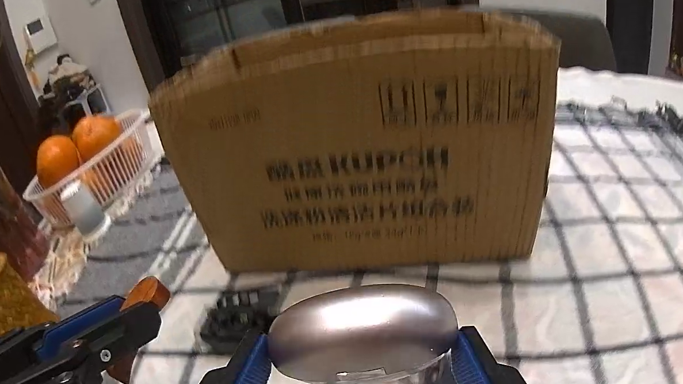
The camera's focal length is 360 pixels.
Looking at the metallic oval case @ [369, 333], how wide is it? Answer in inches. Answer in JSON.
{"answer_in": 1.2}
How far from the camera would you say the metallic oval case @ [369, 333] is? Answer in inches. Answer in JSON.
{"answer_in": 3.8}
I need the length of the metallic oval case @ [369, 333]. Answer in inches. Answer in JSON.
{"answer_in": 2.3}
